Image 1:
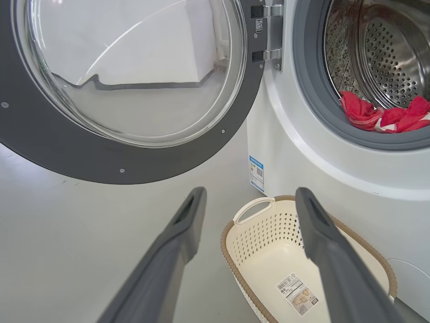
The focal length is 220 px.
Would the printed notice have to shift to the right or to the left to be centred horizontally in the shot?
left
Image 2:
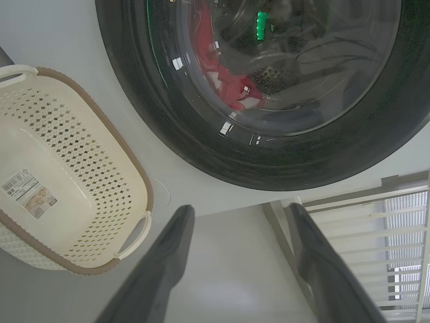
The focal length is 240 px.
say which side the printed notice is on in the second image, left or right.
left
